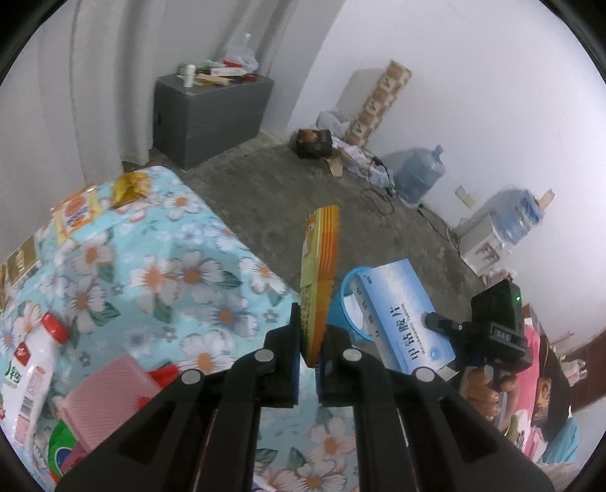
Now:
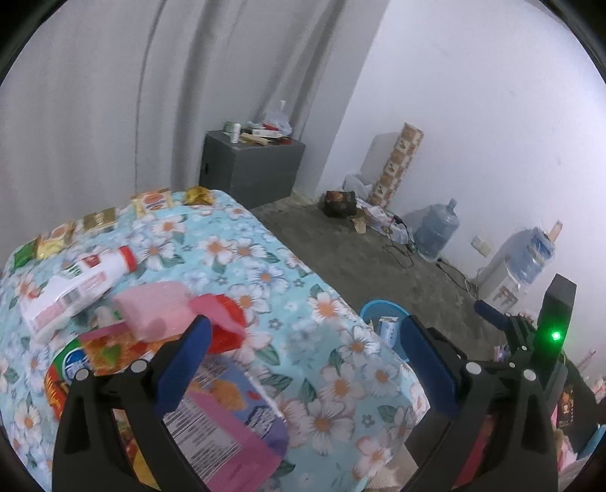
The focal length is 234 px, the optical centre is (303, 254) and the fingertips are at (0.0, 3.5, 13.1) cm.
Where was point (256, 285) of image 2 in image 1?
[215, 332]
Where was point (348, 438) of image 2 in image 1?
[340, 490]
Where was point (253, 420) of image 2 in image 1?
out of view
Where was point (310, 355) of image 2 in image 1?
[294, 420]
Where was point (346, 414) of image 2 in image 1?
[337, 470]
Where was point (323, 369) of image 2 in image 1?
[311, 430]
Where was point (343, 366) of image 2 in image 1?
[332, 421]
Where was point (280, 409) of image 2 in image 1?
[270, 483]
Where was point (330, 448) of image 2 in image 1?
out of view
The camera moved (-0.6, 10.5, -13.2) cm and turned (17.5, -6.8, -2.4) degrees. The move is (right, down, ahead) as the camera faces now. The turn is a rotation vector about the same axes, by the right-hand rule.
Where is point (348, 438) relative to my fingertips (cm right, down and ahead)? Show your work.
Match in image 1: (340, 490)
Lens distortion: too large to triangulate
Depth ≈ 18.7 cm
Right of the camera ≈ 4.8 cm
Down from the camera ≈ 19.5 cm
From the fingertips = (right, down, depth) - fingertips = (4.8, 19.5, 18.7) - (0.0, 3.5, 13.1) = (4.8, 16.0, 5.6) cm
Is that point where the fingertips would close? no
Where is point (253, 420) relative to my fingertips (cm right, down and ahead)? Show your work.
Match in image 1: out of view, so can't triangulate
Depth ≈ 17.3 cm
Right of the camera ≈ -4.6 cm
Down from the camera ≈ 15.4 cm
From the fingertips = (right, down, depth) - fingertips = (-4.6, 15.4, 17.3) - (0.0, 3.5, 13.1) = (-4.6, 11.9, 4.2) cm
Is that point where the fingertips would close? no
